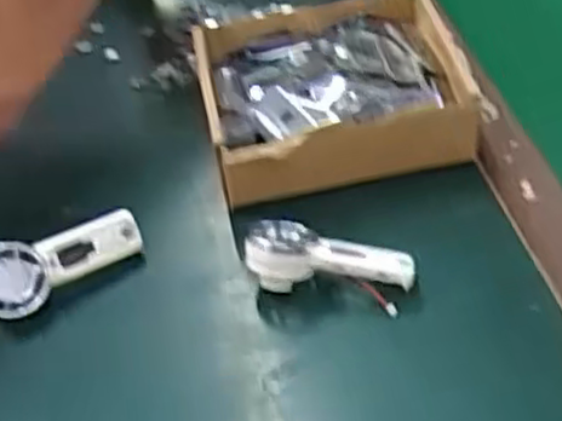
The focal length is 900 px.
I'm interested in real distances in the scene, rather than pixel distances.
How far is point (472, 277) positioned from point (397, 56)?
17.0 centimetres

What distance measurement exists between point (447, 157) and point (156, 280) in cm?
19.2

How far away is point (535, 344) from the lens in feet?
1.543

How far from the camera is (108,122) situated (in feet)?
2.201

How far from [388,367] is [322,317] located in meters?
0.049

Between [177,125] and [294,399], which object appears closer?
[294,399]

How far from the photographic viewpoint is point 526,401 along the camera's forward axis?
0.449 m

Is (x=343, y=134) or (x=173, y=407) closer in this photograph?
(x=173, y=407)

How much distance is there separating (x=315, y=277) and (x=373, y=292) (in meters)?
0.033

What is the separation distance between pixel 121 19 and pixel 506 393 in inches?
16.75

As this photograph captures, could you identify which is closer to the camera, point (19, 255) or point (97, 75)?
point (19, 255)

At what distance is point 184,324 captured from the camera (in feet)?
1.647

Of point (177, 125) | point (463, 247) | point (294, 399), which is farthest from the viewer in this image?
point (177, 125)

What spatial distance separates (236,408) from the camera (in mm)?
464

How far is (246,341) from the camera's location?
49.0 cm

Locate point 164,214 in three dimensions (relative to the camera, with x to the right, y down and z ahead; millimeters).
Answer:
(-81, 3, 641)

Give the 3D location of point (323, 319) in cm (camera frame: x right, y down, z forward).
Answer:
(2.4, 6.1, 50.1)

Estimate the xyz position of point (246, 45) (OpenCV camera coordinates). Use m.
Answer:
(-0.023, -0.113, 0.616)

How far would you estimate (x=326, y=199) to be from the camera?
568 mm

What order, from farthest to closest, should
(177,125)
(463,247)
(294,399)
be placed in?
(177,125)
(463,247)
(294,399)

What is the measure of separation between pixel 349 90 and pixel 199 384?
0.198 metres

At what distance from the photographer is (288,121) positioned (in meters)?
0.539

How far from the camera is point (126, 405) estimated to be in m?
0.473
